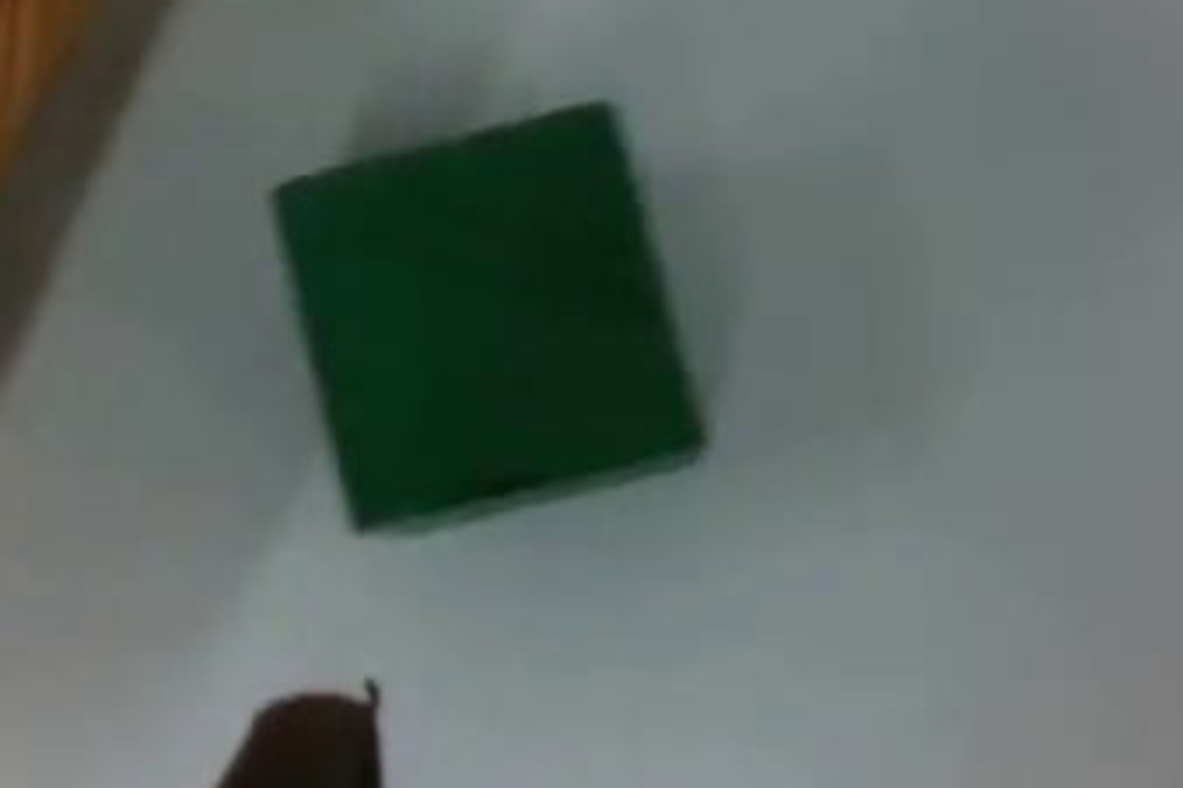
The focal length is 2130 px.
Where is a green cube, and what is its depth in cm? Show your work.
Pixel: (481, 281)
Opposite edges: (313, 364), (660, 277)
Apparent size = sqrt((660 - 313)**2 + (364 - 277)**2) = 358 px
Actual size ~ 4.7 cm
Depth = focal length * actual size / apparent size = 2130 * 4.7 / 358 = 28.0 cm
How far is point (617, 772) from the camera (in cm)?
31.8
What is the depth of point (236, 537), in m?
0.329
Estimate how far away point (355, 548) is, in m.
0.328
